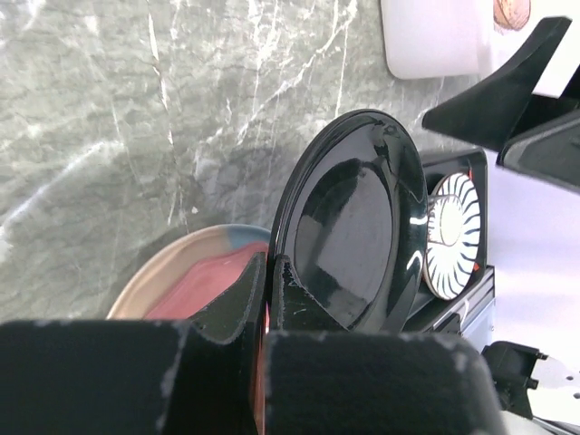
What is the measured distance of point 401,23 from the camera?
1.280 ft

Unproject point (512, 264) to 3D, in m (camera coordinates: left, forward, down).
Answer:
(-0.457, 0.718, 0.091)

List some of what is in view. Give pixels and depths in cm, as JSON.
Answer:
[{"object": "black plate", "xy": [358, 218], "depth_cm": 20.8}]

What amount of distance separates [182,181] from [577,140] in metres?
0.243

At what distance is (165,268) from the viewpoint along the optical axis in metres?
0.252

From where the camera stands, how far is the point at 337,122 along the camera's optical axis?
16.4 centimetres

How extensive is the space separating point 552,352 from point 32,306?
2.884 ft

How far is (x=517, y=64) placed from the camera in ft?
0.835

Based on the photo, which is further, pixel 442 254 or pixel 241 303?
pixel 442 254

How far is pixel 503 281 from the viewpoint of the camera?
740mm

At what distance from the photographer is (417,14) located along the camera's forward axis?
372mm

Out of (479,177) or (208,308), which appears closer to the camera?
(208,308)

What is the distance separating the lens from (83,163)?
22.0 cm

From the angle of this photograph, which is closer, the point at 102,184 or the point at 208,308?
the point at 208,308

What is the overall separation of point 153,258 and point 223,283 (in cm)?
5.6

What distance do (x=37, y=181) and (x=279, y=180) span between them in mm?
187

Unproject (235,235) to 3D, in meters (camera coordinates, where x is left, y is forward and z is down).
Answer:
(0.043, 0.288, 0.012)

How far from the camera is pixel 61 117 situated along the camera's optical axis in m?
0.210
